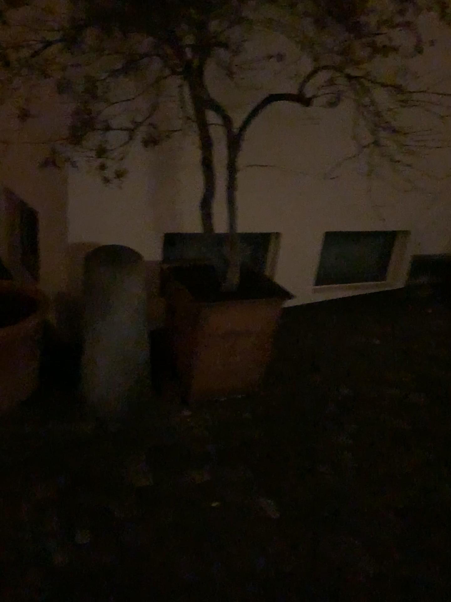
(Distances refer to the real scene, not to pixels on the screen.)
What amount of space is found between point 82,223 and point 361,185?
1741mm

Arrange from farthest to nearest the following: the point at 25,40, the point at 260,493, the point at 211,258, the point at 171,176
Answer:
the point at 211,258, the point at 171,176, the point at 260,493, the point at 25,40

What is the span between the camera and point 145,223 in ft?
8.46

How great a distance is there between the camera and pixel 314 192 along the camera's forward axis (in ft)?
9.86

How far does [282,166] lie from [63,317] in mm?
1438

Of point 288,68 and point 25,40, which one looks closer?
point 25,40

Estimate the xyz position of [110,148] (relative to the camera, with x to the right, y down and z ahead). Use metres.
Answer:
(-0.42, -0.53, 1.82)

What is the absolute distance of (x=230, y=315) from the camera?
2.24m

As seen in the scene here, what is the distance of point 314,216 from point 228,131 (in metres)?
1.14

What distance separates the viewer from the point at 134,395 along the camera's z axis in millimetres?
2342

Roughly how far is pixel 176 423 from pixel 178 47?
1.59 m

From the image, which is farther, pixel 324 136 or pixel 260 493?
pixel 324 136

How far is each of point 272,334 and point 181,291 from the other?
2.52 ft

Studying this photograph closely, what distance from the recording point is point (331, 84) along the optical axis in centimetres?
210

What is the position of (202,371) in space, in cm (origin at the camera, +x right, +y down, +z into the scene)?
(-10, 36, 230)

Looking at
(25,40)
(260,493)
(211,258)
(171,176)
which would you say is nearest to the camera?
(25,40)

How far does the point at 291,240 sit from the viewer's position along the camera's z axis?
308 cm

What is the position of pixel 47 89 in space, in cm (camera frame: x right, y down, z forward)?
(-61, -71, 172)

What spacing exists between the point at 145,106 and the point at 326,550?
1.79 m

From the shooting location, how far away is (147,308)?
225 cm

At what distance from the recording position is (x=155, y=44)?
1.94 meters

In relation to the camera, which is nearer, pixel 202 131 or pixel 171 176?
pixel 202 131

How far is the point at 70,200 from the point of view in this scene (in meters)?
2.42
